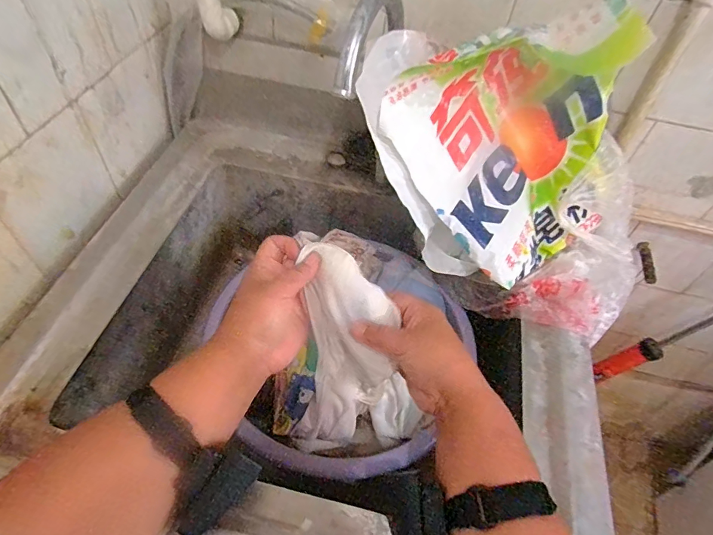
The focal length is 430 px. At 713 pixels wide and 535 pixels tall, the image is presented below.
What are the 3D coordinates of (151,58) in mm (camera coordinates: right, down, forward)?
(-278, -281, 601)

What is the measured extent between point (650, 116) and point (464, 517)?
55.5 centimetres

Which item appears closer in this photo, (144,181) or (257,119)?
(144,181)

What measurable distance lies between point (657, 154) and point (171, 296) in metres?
0.700

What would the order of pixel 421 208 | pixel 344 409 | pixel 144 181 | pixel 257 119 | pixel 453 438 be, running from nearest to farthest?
pixel 453 438 → pixel 344 409 → pixel 421 208 → pixel 144 181 → pixel 257 119

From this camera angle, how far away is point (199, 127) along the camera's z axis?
670 millimetres

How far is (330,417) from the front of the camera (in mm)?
466

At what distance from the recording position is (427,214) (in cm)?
52.2

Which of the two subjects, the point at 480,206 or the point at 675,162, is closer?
the point at 480,206

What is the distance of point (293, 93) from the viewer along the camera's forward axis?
625 millimetres

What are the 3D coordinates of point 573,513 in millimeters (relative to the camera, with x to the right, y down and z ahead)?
(188, 214, 367)

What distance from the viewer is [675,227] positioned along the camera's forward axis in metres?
0.684

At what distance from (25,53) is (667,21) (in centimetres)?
67.3

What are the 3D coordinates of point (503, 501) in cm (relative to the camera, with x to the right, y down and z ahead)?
(10.6, 16.9, 30.5)

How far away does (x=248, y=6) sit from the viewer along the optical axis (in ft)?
1.951

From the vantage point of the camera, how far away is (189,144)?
2.152 feet

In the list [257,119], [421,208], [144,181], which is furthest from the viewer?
[257,119]

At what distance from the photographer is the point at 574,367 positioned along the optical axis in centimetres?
46.0

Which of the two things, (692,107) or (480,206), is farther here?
(692,107)

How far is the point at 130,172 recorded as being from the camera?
0.602 meters

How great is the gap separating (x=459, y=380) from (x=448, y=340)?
3.5 cm

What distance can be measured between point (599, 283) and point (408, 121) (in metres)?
0.299

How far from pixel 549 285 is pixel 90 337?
511mm
